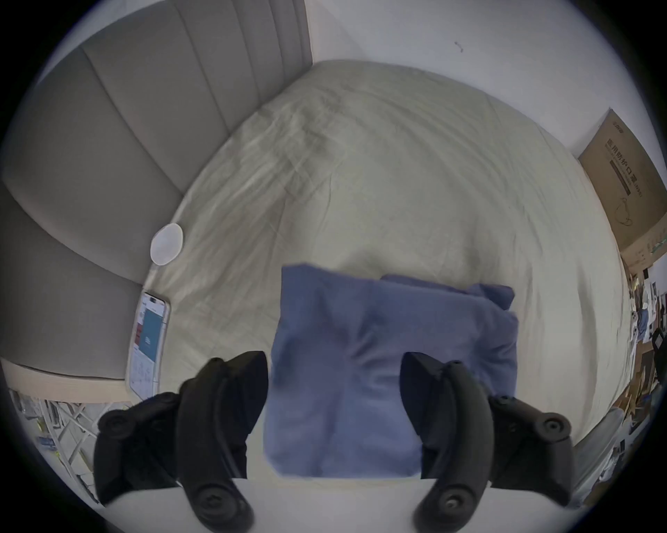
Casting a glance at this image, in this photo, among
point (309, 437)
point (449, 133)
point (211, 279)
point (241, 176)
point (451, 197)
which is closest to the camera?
point (309, 437)

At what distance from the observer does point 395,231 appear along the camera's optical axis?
0.22m

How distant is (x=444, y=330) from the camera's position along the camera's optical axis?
0.16m

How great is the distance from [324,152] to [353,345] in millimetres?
268

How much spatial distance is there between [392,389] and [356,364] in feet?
0.15

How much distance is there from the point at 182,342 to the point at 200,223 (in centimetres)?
16.5

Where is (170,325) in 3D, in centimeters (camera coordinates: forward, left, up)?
(18.9, 21.0, -7.5)

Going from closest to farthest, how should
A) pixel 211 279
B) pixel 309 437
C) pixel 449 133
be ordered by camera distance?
pixel 309 437 < pixel 211 279 < pixel 449 133

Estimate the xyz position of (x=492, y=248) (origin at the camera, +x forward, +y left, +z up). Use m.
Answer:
(0.209, -0.212, 0.025)

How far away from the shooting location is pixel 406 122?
0.30 meters

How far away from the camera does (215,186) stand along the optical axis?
26.2 centimetres

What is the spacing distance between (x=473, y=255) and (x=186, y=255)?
1.233ft

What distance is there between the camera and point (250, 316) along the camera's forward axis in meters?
0.20

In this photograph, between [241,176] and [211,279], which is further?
[241,176]

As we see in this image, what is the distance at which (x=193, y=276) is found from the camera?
0.687 ft

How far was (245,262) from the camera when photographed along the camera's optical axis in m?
0.22

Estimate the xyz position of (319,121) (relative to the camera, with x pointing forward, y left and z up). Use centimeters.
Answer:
(30.3, 2.7, 27.1)

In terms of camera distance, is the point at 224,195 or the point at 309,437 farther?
the point at 224,195

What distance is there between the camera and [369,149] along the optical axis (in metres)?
0.27

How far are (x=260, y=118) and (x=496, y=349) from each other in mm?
559

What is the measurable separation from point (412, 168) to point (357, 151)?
0.09 metres

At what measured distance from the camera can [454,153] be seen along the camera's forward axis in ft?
0.88

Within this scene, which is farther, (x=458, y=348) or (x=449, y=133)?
(x=449, y=133)
